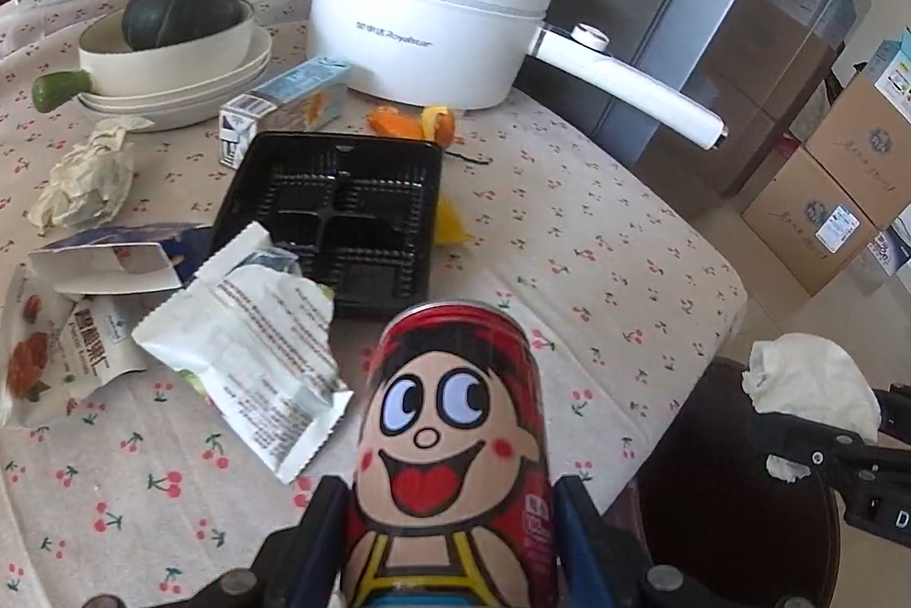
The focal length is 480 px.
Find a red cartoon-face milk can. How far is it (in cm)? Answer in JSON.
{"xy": [455, 471], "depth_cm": 9.7}
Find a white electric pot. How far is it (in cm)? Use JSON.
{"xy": [439, 9], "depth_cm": 29.9}
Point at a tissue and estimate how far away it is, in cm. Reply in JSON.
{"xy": [811, 385], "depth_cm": 16.1}
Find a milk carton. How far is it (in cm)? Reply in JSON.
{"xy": [290, 103], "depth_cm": 27.5}
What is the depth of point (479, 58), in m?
0.350
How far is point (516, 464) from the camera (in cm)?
10.2
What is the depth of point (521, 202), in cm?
35.1
